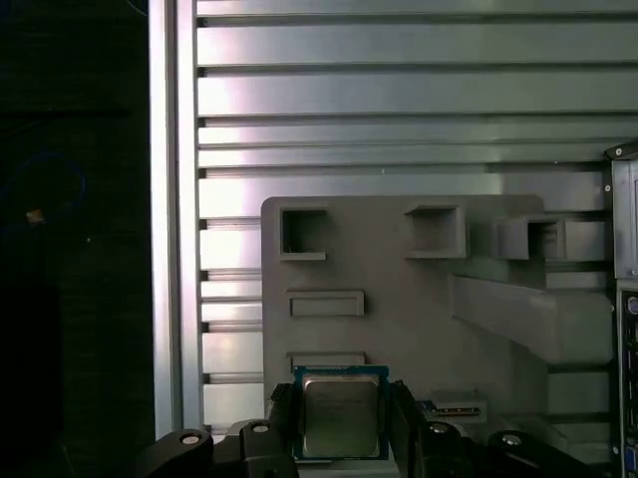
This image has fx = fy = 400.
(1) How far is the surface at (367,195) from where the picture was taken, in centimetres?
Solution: 30.1 centimeters.
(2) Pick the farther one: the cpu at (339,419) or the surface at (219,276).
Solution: The surface at (219,276).
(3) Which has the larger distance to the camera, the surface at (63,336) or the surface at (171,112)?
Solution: The surface at (63,336).
